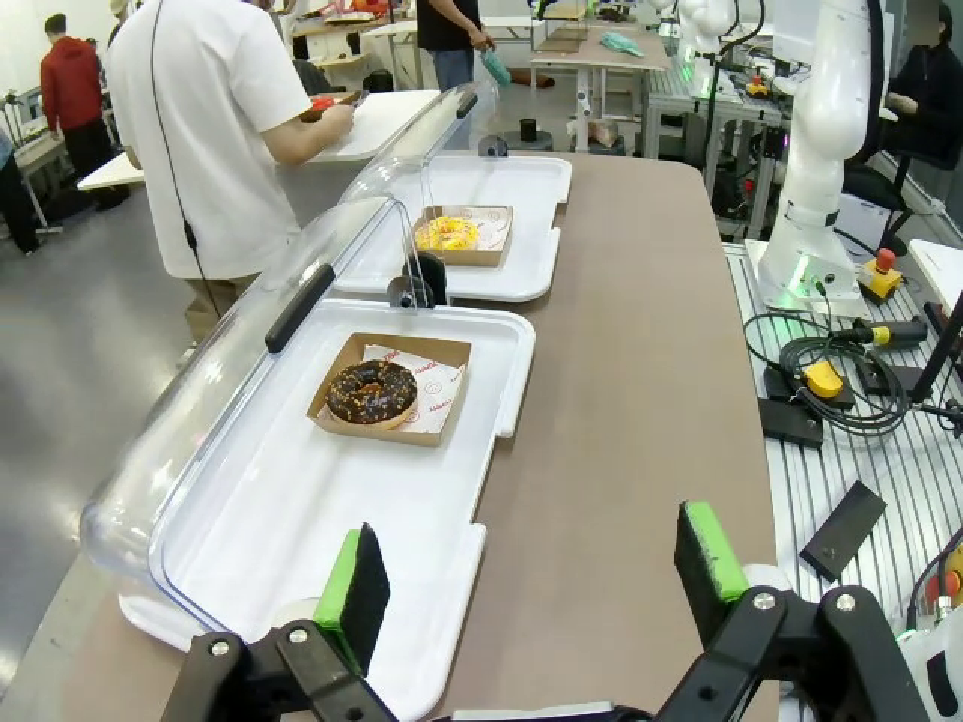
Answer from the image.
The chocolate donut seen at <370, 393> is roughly 3.6in across.
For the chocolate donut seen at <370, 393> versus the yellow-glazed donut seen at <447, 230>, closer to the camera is the chocolate donut.
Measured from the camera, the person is 31.6in away.
